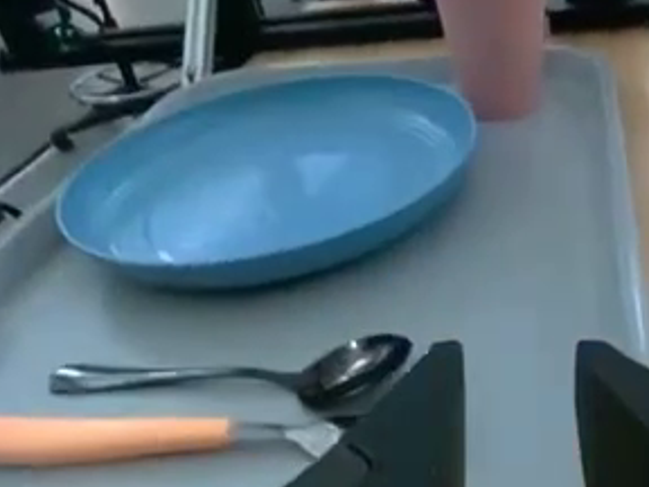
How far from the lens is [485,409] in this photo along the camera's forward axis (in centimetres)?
27.2

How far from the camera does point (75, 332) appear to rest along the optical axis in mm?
387

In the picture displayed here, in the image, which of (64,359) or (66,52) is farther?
(66,52)

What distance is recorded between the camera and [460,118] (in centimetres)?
45.3

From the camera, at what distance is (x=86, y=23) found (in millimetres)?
951

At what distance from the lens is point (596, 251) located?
34.3 centimetres

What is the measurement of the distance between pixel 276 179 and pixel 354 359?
0.732 feet

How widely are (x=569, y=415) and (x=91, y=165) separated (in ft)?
1.124

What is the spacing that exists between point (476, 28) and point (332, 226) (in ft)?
0.548

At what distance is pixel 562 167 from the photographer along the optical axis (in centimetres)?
42.6

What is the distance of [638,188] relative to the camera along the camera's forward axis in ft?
1.270

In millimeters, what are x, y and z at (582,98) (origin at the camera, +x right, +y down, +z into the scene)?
(185, -105, 500)

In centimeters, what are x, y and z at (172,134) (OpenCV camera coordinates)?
(-10.0, -7.5, 52.7)

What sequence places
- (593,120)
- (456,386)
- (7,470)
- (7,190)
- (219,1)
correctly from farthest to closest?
(7,190) > (219,1) > (593,120) > (7,470) > (456,386)

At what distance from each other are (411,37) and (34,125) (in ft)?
9.236

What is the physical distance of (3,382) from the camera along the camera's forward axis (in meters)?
0.364

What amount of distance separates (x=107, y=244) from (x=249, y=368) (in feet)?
0.486

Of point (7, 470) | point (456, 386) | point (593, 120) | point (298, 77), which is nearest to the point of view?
point (456, 386)

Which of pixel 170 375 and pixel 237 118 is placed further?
pixel 237 118

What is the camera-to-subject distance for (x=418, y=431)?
73 mm

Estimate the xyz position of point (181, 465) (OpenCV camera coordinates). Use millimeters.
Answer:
(-53, 85, 290)

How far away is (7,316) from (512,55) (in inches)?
13.26

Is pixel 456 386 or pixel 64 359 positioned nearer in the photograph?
pixel 456 386
